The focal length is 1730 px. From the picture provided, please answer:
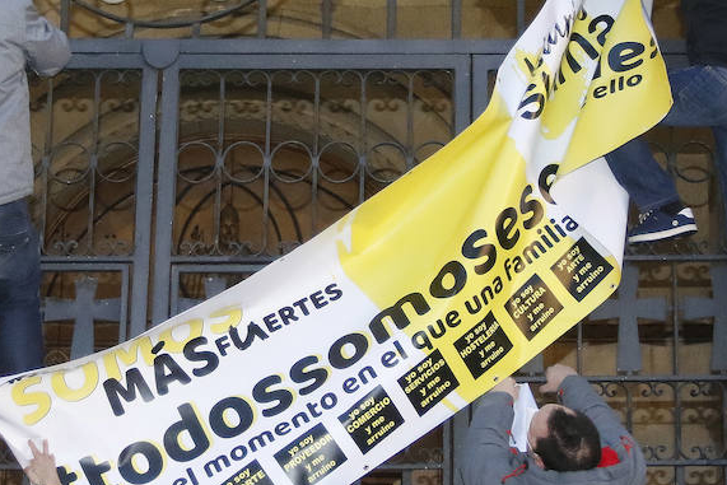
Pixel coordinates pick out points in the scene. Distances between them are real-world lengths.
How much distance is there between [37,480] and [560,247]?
2.13 meters

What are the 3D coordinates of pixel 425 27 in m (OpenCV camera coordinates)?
(0.35, -1.22, 9.83)

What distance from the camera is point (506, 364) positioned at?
6.18m

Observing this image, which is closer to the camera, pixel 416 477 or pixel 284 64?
pixel 284 64

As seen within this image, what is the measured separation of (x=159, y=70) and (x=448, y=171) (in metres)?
1.25

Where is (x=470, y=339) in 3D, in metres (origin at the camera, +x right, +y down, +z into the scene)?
(0.37, 0.34, 6.18)

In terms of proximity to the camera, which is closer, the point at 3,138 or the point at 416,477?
the point at 3,138

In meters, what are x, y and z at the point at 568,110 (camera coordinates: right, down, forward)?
(0.74, -0.48, 6.38)

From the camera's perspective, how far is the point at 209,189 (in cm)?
972

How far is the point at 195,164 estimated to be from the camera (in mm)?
10303

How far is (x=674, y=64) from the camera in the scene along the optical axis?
6.72 meters

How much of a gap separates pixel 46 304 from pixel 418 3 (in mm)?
3995

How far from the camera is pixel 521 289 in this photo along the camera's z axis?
623cm

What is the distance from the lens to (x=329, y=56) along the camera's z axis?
6735 mm

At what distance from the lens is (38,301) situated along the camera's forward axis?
633cm

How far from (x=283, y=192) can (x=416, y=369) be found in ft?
12.8

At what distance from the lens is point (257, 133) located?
987cm

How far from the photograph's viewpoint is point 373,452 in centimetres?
611

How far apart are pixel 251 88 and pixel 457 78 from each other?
3234mm

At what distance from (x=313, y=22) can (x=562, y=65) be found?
348cm
